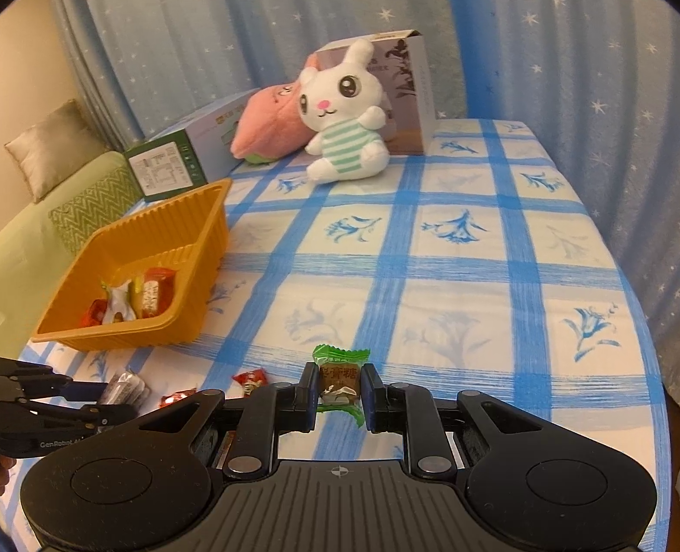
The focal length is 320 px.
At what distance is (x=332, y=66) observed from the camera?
396 mm

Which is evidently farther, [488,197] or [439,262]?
[488,197]

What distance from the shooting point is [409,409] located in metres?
0.080

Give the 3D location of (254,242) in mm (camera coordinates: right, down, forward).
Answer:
(-100, -41, 372)

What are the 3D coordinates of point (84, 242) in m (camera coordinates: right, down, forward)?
(-0.999, -0.148, 0.975)

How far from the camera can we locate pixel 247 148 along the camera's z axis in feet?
1.557

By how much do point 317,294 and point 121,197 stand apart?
122.0 centimetres

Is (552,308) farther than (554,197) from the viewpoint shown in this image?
No

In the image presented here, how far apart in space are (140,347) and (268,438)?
1.006 ft

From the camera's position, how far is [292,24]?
22.54 inches

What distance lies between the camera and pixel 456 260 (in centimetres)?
27.8

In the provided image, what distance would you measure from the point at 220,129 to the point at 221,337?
1.406ft

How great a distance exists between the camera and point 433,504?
0.044 meters

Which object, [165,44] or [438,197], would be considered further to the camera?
[165,44]

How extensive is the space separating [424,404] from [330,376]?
57mm

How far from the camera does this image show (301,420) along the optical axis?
88 mm

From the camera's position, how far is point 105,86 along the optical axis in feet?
3.142
